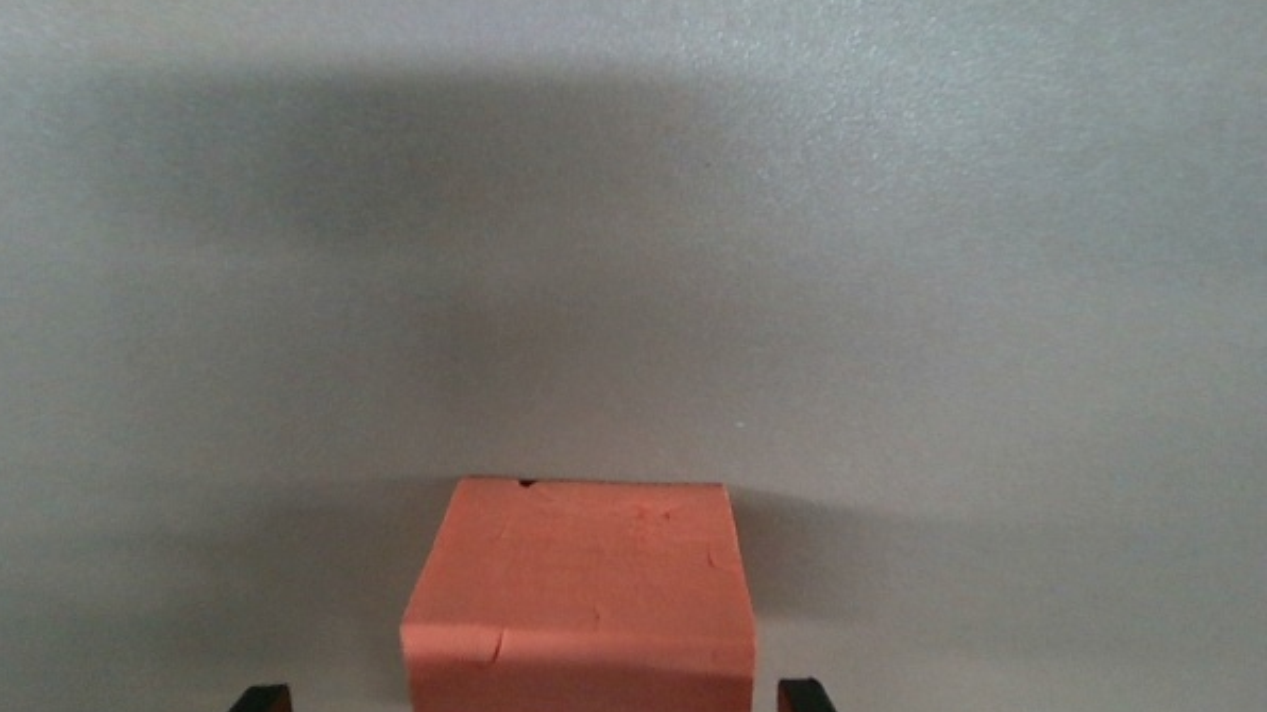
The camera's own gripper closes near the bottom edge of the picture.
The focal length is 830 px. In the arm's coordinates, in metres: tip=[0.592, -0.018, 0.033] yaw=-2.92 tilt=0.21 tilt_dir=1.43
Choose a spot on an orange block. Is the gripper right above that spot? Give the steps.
Orange block: at (579, 696)
Spot straight below the gripper: (537, 700)
Offset right in the picture ≈ 0.009 m
Offset up in the picture ≈ 0.010 m
Picture right, in the arm's axes = (cos(yaw), sin(yaw)) = (cos(-2.92), sin(-2.92)) = (-0.976, -0.220)
Picture up, in the arm's axes = (-sin(yaw), cos(yaw)) = (0.220, -0.976)
Move = offset right × picture right + offset up × picture up = 0.009 × (-0.976, -0.220) + 0.010 × (0.220, -0.976) = (-0.007, -0.012) m
Goal = tip + move = (0.592, -0.018) + (-0.007, -0.012) = (0.585, -0.030) m
Length of the move = √((-0.007)² + (-0.012)²) = 0.014 m
Lined up (within 0.02 m)? 0.014 < 0.02, so yes
